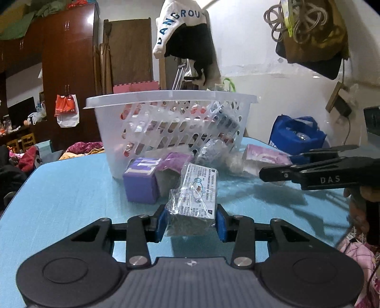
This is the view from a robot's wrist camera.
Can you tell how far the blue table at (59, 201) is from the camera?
Somewhere near 20.3 centimetres.
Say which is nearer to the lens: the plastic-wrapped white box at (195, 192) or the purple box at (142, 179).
The plastic-wrapped white box, I think.
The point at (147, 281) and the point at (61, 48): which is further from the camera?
The point at (61, 48) is deeper.
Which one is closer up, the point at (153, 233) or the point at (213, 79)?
Pretty sure it's the point at (153, 233).
